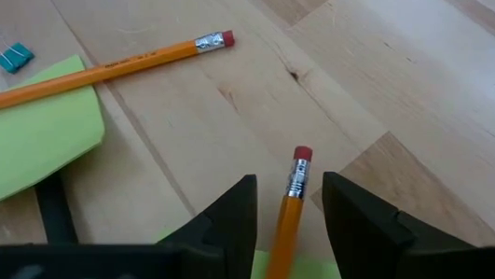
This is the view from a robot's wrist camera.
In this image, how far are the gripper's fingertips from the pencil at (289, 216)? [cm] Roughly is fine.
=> approx. 1 centimeter
